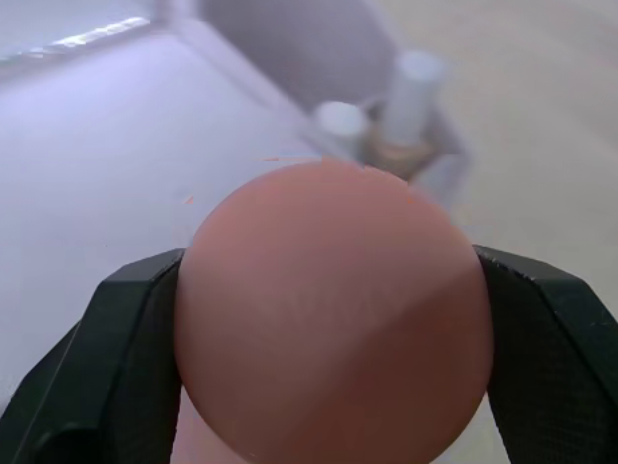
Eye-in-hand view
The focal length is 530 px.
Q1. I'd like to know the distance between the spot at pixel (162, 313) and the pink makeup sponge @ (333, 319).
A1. around 26mm

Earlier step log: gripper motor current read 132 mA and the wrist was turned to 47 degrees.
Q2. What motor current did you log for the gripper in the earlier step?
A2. 132 mA

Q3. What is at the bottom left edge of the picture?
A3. A black gripper finger

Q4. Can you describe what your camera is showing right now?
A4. A smooth, rounded pinkish object sits between my two dark gripper fingers, with a blurry pale surface and some white cylindrical items behind it.

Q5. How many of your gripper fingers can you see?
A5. Two

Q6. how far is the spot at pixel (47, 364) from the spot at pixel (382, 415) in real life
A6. around 47mm

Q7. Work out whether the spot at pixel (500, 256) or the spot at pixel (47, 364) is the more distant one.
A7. the spot at pixel (500, 256)

